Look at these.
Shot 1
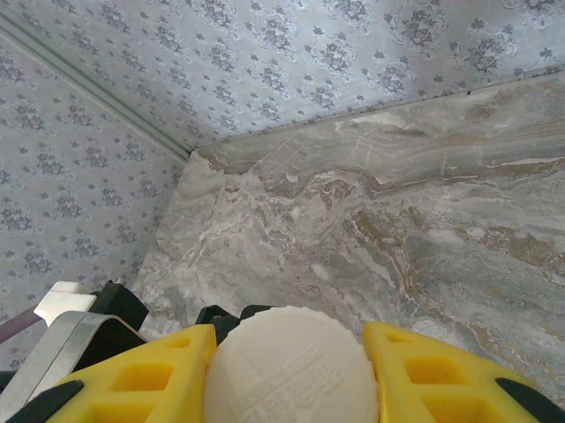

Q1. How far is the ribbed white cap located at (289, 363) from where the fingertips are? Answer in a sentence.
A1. It's 2.0 cm.

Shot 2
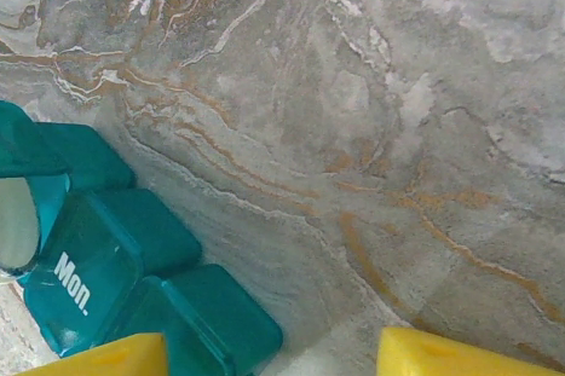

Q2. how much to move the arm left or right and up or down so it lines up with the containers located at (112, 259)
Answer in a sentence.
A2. Go 3.5 cm to the left and 1.1 cm up.

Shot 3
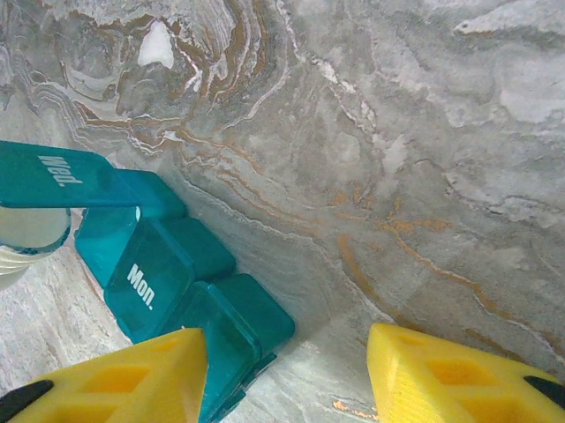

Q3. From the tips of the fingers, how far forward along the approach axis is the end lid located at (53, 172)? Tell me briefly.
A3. 2.5 cm along the approach axis.

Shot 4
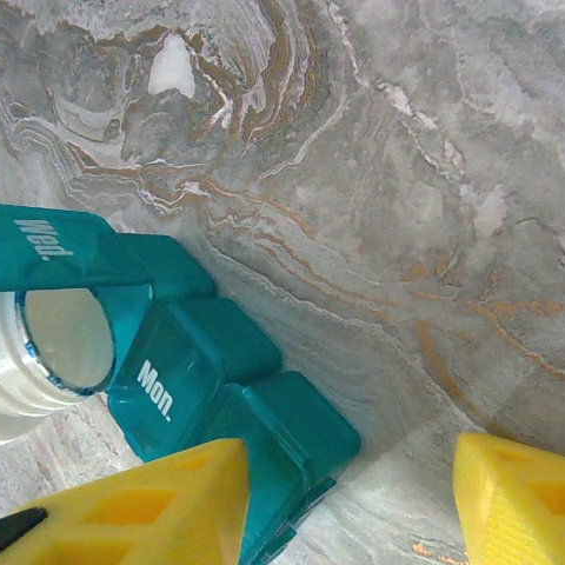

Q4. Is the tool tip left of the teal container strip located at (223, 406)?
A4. Nope.

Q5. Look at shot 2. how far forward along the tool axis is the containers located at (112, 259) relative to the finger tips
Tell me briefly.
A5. Looks like 1.6 cm.

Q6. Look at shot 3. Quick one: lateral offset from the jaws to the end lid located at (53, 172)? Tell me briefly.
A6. 6.8 cm to the left or so.

